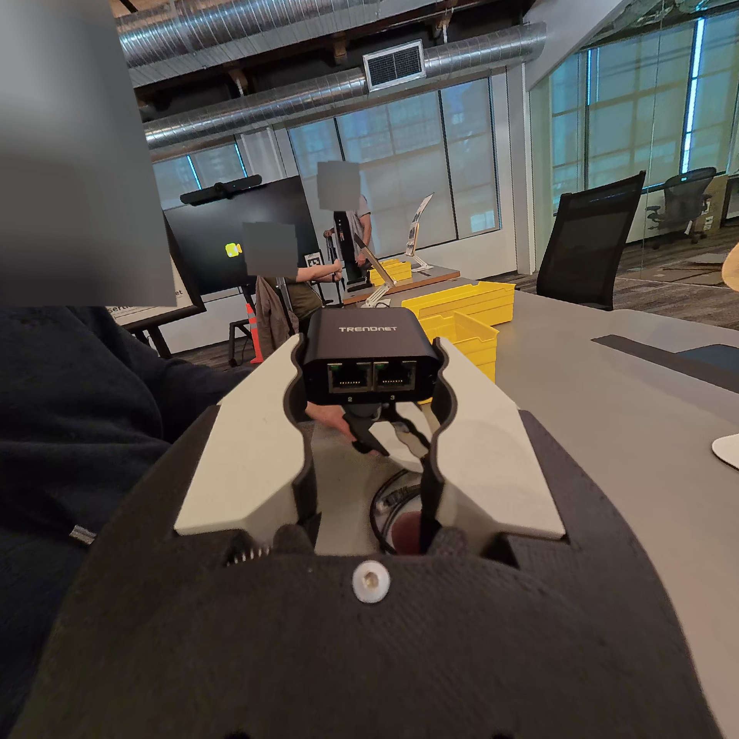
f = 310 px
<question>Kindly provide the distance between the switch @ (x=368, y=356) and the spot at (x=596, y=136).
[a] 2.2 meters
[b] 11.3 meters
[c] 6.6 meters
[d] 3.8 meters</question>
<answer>[c] 6.6 meters</answer>
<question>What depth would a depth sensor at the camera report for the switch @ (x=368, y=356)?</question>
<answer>0.1 meters</answer>
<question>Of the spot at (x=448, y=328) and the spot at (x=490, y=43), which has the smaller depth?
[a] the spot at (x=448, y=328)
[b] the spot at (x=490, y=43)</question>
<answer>[a] the spot at (x=448, y=328)</answer>
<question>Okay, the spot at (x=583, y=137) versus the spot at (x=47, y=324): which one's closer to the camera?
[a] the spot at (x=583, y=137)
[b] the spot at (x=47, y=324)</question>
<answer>[b] the spot at (x=47, y=324)</answer>
